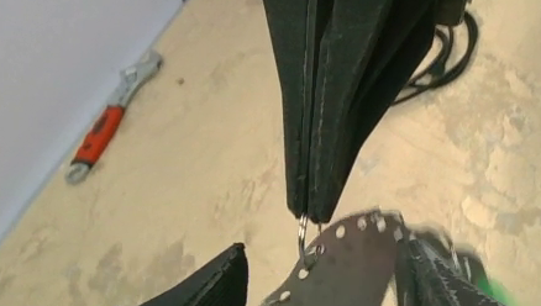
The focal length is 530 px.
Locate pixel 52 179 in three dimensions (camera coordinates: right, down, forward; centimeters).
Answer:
(-29.8, 3.8, 79.4)

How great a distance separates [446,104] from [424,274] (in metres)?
0.51

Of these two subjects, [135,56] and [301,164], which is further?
[135,56]

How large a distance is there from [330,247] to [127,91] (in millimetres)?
735

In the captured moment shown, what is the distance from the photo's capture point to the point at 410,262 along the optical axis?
132 mm

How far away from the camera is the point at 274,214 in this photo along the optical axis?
0.59m

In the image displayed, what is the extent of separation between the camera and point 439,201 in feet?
1.70

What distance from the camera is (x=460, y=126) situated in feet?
1.86

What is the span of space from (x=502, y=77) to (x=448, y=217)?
20.0cm

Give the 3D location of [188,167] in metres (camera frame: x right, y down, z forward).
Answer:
(-0.100, 0.018, 0.698)

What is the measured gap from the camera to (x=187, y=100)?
0.79 m

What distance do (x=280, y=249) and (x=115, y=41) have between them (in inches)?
20.67

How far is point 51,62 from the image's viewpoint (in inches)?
32.46

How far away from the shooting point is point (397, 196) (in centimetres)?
54.2

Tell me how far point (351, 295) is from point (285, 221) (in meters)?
0.42

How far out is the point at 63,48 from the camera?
840mm

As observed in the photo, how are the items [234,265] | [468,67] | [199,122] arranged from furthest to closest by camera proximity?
[199,122] > [468,67] > [234,265]

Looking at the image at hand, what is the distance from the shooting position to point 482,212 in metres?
0.49

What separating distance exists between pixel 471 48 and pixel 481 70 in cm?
4.2

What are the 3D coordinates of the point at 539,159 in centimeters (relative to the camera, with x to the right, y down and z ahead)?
(27.1, 0.7, 50.0)

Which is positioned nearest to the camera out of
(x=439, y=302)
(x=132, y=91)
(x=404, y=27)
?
(x=439, y=302)

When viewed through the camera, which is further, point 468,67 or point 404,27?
point 468,67

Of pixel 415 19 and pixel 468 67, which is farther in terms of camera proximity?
pixel 468 67
